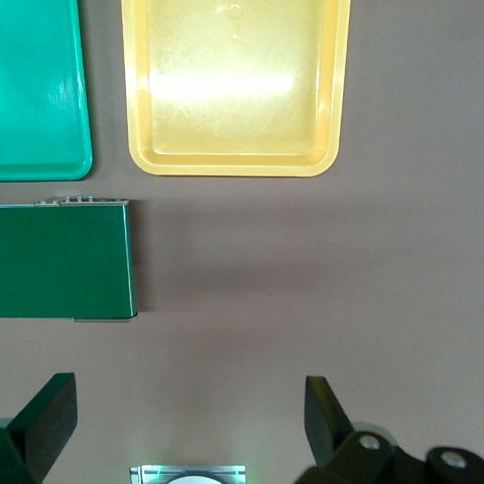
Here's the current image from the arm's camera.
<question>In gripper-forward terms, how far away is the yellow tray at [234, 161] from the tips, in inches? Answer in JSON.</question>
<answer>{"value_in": 14}</answer>
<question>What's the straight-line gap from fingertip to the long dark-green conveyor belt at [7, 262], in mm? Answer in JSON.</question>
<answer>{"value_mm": 425}</answer>
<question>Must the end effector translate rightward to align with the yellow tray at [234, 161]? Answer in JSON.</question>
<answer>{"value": true}</answer>
